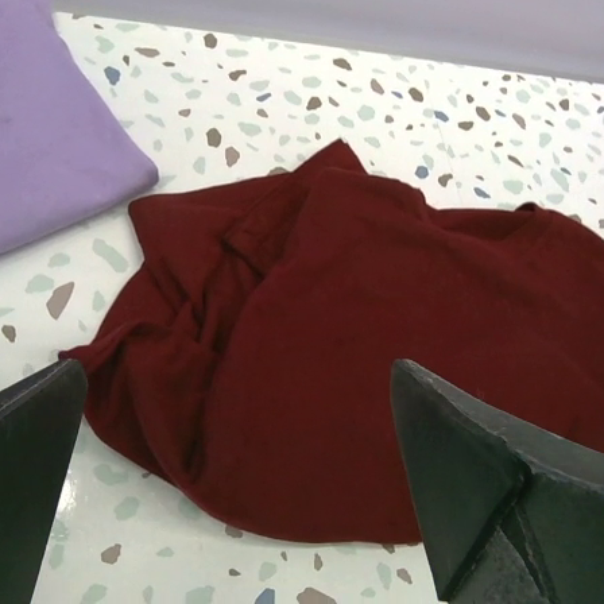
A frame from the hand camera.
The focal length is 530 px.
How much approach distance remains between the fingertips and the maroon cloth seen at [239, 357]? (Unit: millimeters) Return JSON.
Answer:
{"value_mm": 89}
